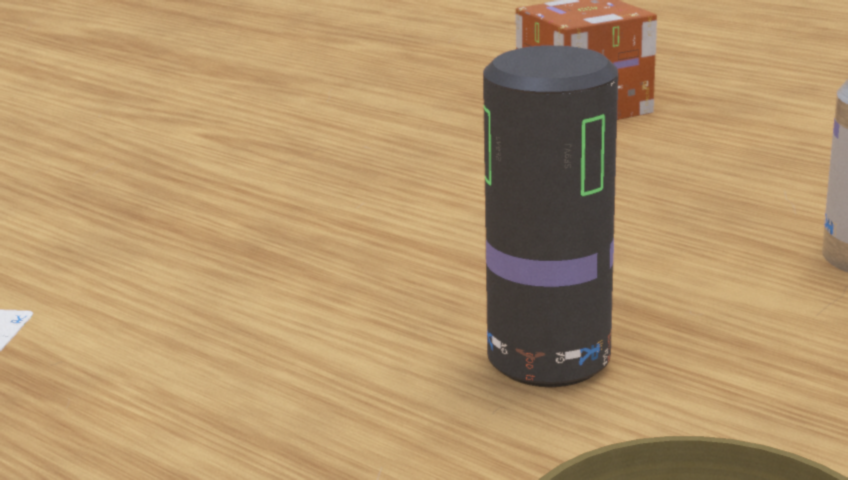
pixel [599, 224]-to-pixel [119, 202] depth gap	23.2 cm
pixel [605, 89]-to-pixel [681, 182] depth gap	25.3 cm
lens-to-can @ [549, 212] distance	53.2 cm
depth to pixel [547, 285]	54.5 cm
